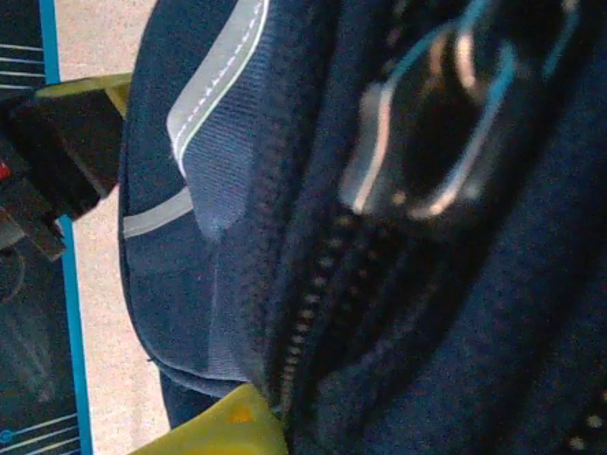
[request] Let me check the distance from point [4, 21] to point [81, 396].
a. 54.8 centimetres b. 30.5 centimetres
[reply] a
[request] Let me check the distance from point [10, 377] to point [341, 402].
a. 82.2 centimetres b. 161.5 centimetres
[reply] a
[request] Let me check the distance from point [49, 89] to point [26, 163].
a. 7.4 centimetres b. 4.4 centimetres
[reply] b
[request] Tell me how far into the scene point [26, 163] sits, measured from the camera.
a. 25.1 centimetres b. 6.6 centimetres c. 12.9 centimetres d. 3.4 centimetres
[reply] a
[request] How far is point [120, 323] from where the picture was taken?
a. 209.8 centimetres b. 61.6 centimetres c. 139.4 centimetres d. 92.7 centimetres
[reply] b
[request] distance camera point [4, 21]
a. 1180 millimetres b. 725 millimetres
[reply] b
